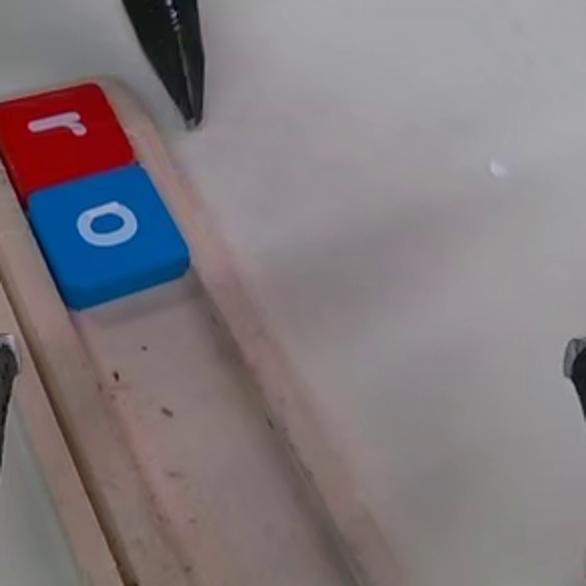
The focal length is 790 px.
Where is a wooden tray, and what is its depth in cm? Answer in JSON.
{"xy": [245, 584], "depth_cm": 15.8}
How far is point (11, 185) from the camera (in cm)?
20.4
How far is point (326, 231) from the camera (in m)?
0.208
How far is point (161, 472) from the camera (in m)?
0.169
